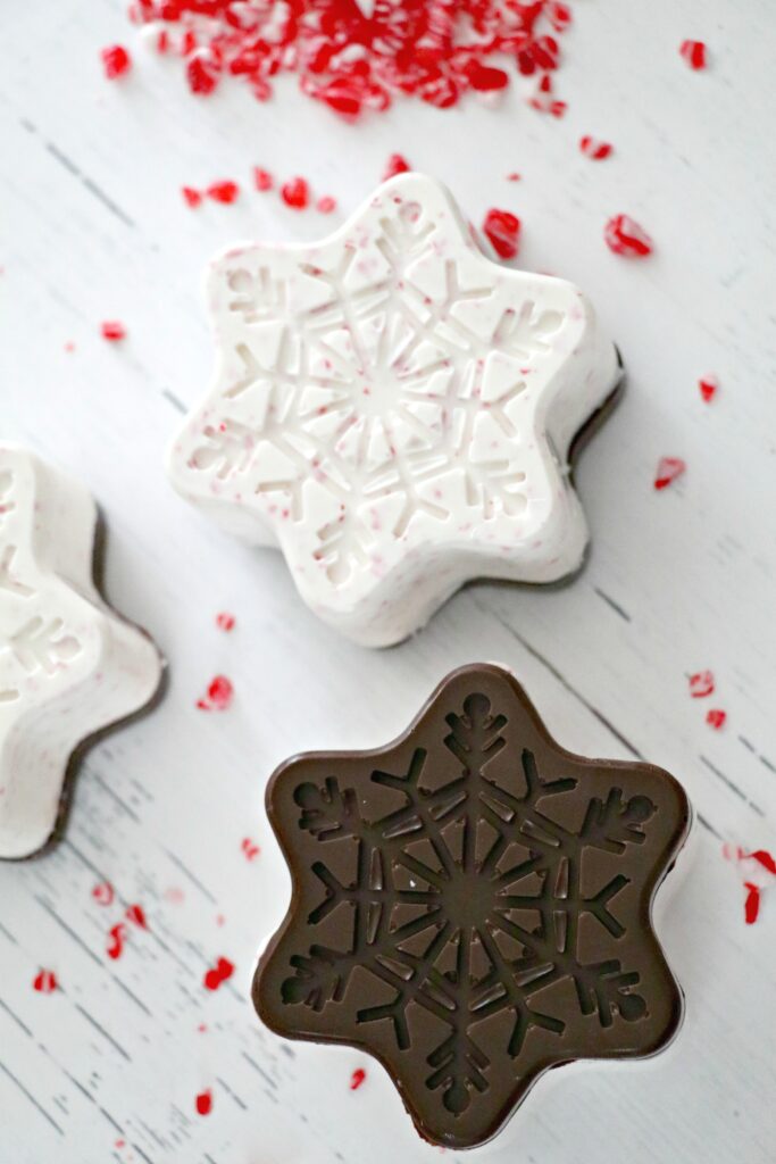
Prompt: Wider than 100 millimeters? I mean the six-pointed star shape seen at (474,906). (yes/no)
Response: no

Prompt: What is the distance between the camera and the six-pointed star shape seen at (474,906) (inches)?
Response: The depth is 12.1 inches.

